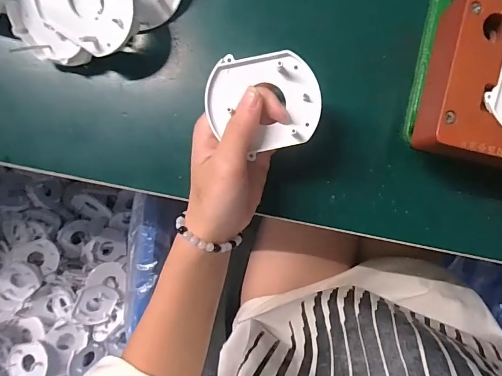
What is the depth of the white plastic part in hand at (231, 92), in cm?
22.8
